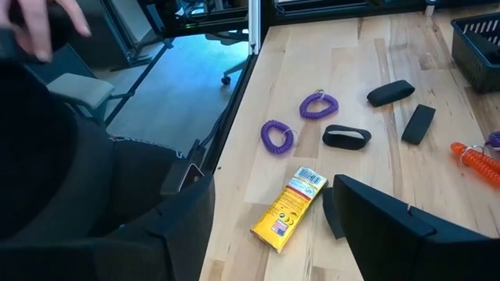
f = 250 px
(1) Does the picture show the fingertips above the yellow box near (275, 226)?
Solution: Yes.
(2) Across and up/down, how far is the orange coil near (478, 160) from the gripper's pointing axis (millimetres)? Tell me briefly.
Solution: Move the gripper 221 millimetres right and 56 millimetres down.
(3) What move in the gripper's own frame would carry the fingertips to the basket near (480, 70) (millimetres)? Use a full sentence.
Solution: Move the gripper 260 millimetres right, 28 millimetres up and 218 millimetres forward.
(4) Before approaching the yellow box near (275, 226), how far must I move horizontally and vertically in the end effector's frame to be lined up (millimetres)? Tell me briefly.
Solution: It's 10 millimetres right and 117 millimetres down.
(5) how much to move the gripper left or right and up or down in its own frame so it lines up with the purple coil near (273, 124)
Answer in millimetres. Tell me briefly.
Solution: Move the gripper 15 millimetres right and 51 millimetres down.
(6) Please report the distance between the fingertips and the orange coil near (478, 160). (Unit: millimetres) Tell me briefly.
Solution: Around 268 millimetres to the orange coil near (478, 160).
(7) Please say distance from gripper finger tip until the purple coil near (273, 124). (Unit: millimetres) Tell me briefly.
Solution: My estimate: 258 millimetres.
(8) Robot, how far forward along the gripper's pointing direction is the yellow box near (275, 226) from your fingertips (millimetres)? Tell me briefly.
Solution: About 114 millimetres along the axis.
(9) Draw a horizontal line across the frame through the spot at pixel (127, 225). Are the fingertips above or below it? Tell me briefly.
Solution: In the frame, the fingertips are above the spot at pixel (127, 225).
